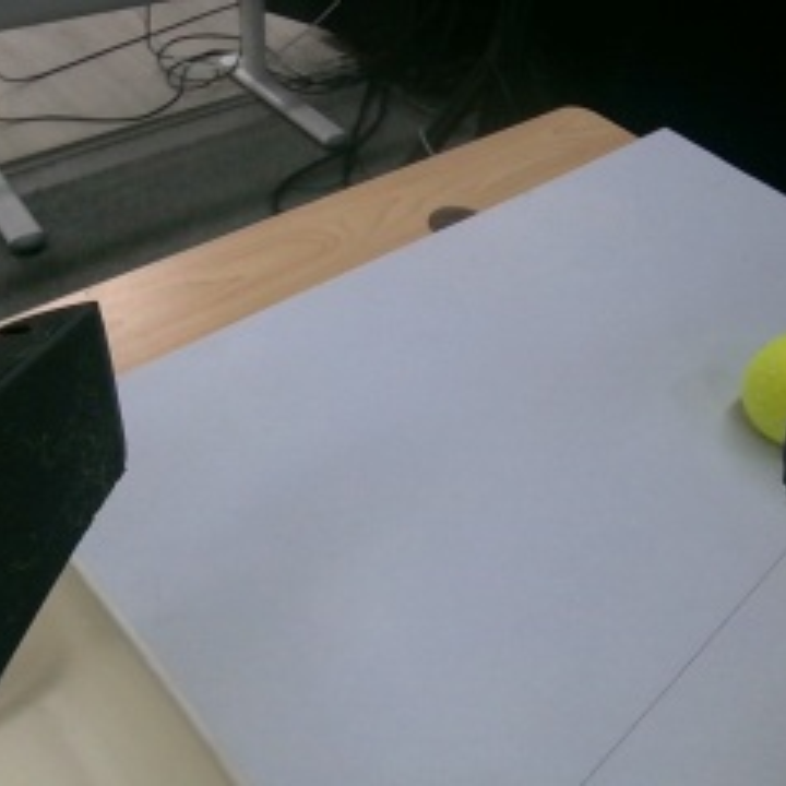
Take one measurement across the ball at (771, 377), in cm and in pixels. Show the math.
True size ≈ 5.6 cm
Endpoints: (757, 433), (783, 335)
Size in the image = √((783 − 757)² + (433 − 335)²) = 101 px
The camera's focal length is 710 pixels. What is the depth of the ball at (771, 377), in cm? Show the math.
Distance from the camera = focal length × true size ÷ size in the image = 710 × 5.6 ÷ 101 = 39.4 cm
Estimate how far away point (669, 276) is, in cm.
51.1
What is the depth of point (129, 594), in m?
0.306
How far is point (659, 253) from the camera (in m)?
0.530
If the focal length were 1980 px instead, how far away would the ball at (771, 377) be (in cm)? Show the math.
Distance from the camera = focal length × true size ÷ size in the image = 1980 × 5.6 ÷ 101 = 109.8 cm
